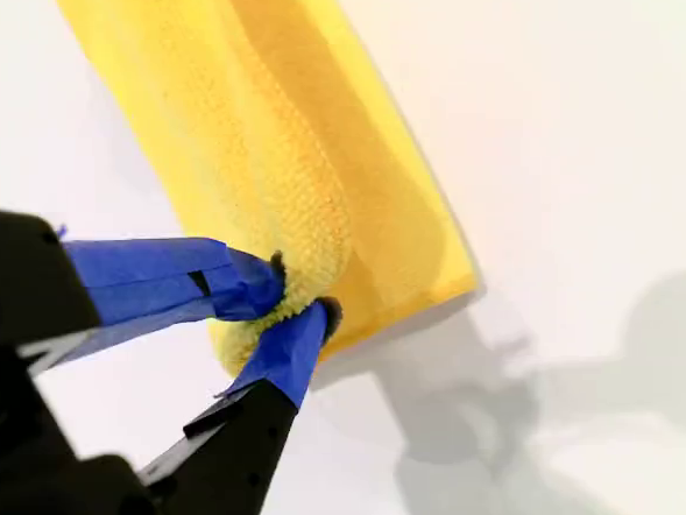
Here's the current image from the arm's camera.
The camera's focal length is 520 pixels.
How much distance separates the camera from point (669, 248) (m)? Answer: 0.157 m
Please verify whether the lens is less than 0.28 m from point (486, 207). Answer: yes
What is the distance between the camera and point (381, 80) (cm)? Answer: 17.4 cm
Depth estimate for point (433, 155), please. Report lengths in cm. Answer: 17.6 cm
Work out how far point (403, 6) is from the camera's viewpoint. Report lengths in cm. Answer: 16.8 cm
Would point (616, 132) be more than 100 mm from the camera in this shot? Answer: yes
